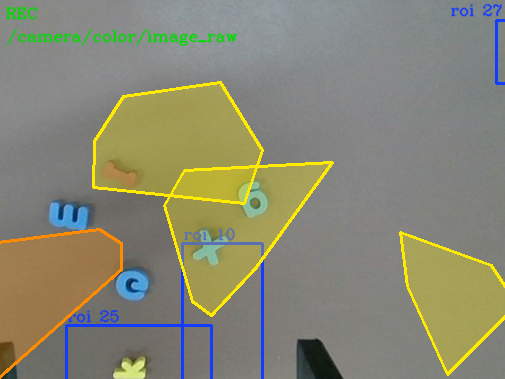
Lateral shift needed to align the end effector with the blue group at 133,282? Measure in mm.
Left 41 mm.
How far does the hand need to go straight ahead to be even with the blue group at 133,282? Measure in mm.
Approx. 301 mm.
